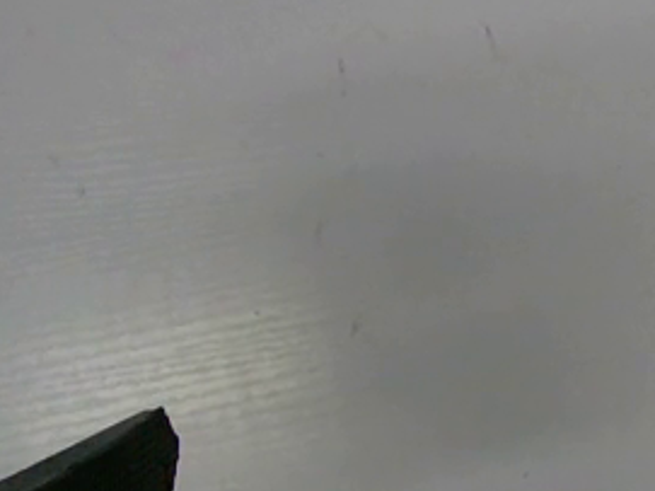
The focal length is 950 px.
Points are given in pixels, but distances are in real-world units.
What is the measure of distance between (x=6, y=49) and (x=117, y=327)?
0.117m

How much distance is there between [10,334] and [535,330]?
0.646ft

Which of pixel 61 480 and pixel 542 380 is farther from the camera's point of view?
pixel 542 380

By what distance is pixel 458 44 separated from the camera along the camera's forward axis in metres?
0.397

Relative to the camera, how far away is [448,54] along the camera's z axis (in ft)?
1.299

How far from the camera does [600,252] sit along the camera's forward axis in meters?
0.377

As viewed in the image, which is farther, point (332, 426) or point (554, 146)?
point (554, 146)

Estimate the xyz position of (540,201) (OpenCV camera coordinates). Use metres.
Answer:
(0.087, -0.018, 0.381)

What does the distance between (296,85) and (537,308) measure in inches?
5.18

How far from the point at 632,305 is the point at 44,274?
227 millimetres

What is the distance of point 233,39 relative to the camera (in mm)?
396

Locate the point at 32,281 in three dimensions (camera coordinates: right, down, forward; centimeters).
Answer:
(-10.8, 1.4, 37.1)

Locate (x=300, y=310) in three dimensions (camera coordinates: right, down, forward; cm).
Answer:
(-0.9, 2.5, 37.0)

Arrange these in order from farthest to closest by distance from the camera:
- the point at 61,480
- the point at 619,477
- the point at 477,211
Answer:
the point at 477,211 > the point at 619,477 > the point at 61,480

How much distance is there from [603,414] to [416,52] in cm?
16.6

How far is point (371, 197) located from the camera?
1.249 ft

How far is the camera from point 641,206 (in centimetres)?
38.2

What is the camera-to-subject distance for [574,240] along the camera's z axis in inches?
14.87

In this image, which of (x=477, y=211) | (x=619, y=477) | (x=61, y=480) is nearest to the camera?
(x=61, y=480)

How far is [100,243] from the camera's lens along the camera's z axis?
0.375 meters

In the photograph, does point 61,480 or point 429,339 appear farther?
point 429,339

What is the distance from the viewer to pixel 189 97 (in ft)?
1.277

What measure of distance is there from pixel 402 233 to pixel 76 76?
140mm
